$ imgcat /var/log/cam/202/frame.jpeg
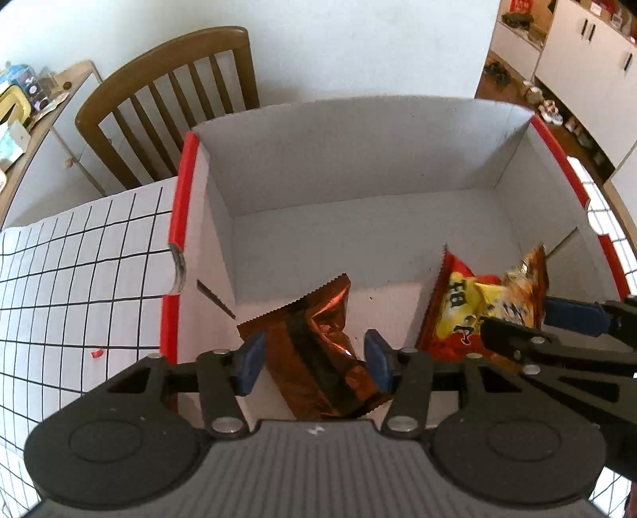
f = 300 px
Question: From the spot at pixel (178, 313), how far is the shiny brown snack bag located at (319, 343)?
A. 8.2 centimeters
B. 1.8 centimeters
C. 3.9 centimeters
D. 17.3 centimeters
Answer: A

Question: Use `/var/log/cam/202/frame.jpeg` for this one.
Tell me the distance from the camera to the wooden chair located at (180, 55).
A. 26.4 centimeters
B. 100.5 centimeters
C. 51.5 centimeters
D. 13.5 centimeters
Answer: C

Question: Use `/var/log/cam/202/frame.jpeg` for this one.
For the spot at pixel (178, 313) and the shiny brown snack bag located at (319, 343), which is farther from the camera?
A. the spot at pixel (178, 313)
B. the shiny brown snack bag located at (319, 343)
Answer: B

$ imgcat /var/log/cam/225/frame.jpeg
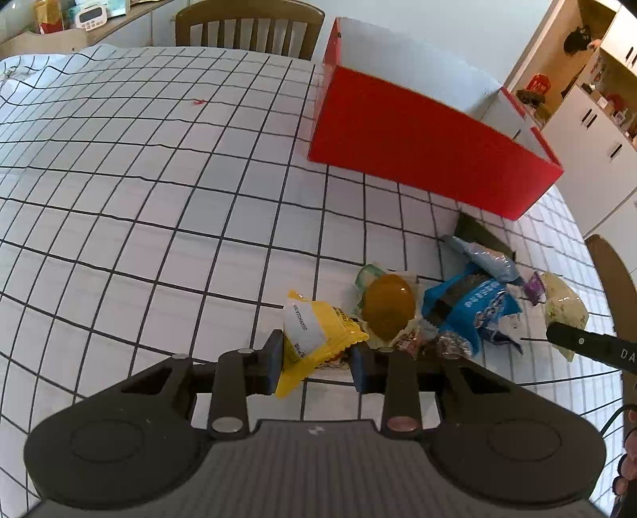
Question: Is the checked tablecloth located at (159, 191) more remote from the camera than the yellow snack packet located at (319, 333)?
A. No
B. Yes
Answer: B

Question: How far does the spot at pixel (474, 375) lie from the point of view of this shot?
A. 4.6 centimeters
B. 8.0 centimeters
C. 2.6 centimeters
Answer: B

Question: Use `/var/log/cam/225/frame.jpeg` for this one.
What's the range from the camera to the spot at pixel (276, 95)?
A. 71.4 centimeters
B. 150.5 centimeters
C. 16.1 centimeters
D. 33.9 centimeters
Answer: D

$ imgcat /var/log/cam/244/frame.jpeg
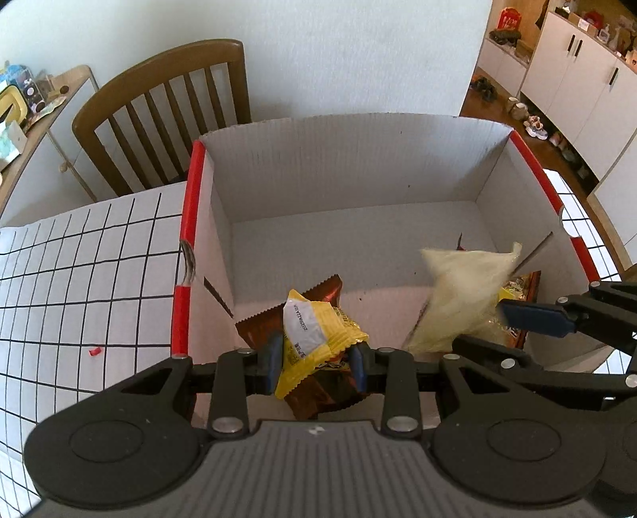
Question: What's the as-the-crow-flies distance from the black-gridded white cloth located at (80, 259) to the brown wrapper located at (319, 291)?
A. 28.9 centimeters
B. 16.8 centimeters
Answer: A

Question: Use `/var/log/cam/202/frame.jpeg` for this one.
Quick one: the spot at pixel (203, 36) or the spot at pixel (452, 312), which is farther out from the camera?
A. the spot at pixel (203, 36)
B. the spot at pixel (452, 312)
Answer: A

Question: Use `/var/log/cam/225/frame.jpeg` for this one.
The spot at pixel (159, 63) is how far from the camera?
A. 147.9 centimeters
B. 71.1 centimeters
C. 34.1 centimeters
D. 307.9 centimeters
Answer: C

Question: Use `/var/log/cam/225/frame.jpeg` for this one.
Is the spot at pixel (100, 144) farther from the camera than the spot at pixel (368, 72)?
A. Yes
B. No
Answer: B

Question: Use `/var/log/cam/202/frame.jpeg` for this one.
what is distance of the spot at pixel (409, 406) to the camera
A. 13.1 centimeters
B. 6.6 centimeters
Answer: B

